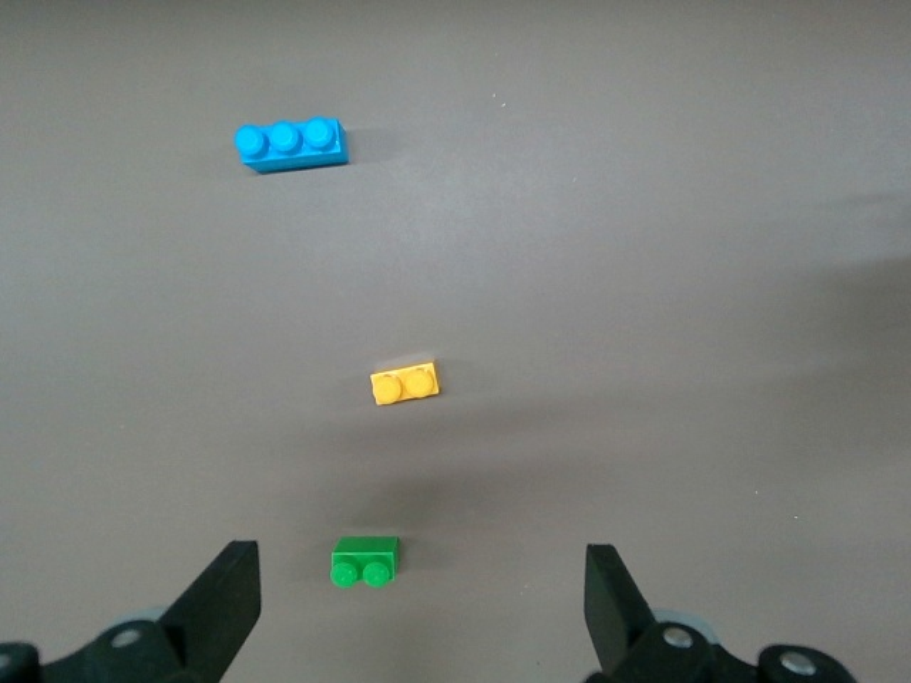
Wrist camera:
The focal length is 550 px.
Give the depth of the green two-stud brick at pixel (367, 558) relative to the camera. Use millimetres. It's 561 millimetres away.
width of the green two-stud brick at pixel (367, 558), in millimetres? I'd say 67 millimetres.
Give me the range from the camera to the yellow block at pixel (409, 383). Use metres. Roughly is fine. Its depth is about 0.54 metres.
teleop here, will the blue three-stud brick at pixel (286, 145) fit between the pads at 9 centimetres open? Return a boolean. true
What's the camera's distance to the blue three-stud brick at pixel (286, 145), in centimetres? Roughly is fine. Somewhere near 50 centimetres.
